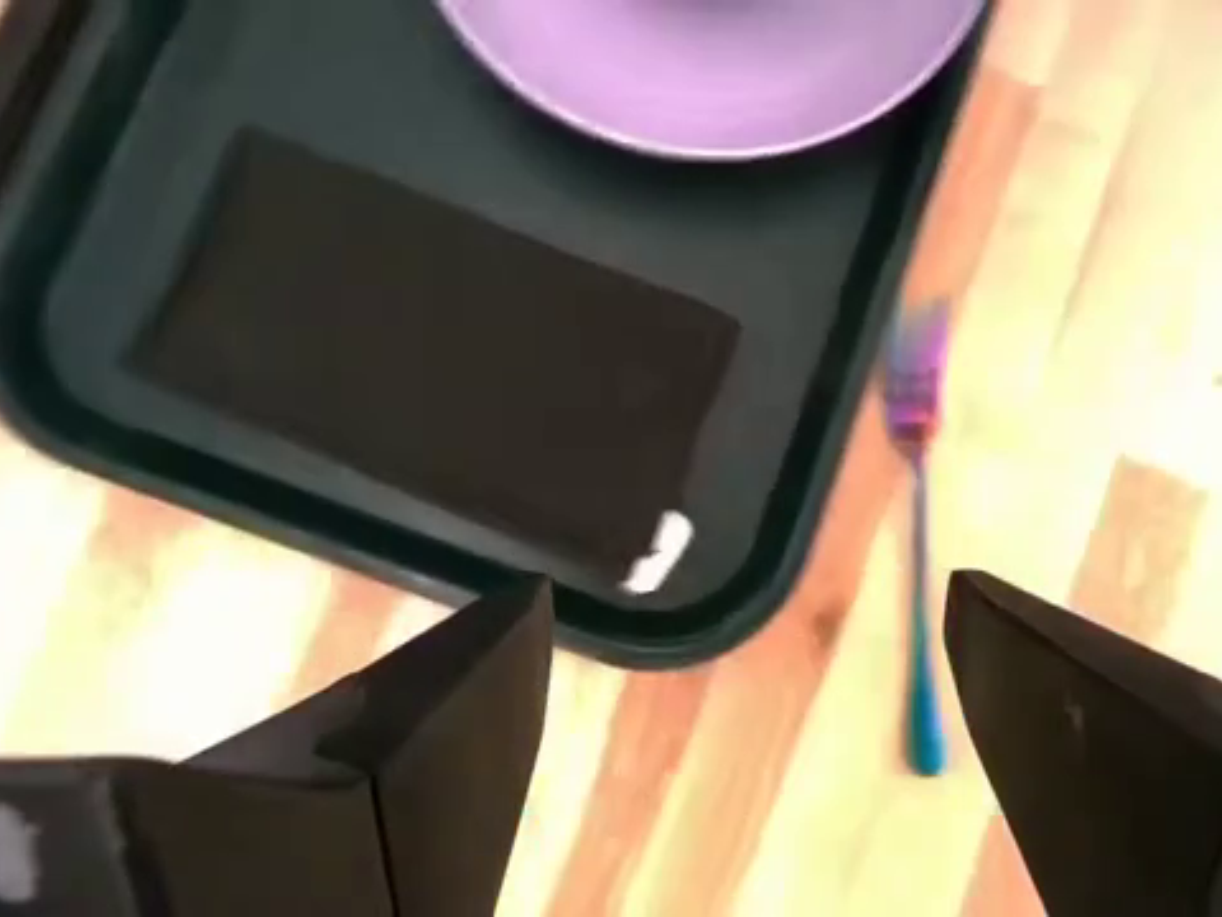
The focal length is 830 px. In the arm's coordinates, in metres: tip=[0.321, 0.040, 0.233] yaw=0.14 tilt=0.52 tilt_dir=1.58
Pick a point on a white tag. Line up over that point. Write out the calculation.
White tag: pixel (658, 554)
Spot straight below the gripper: (667, 608)
Offset right in the image ≈ -0.004 m
Offset up in the image ≈ 0.023 m
Image right, in the arm's axes = (cos(yaw), sin(yaw)) = (cos(0.14), sin(0.14)) = (0.990, 0.140)
Image up, in the arm's axes = (-sin(yaw), cos(yaw)) = (-0.140, 0.990)
Move = offset right × image right + offset up × image up = -0.004 × (0.990, 0.140) + 0.023 × (-0.140, 0.990) = (-0.007, 0.022) m
Goal = tip + move = (0.321, 0.040) + (-0.007, 0.022) = (0.314, 0.062) m
Length of the move = √((-0.007)² + 0.022²) = 0.023 m
Lined up already (within 0.02 m)? 0.023 ≥ 0.02, so no
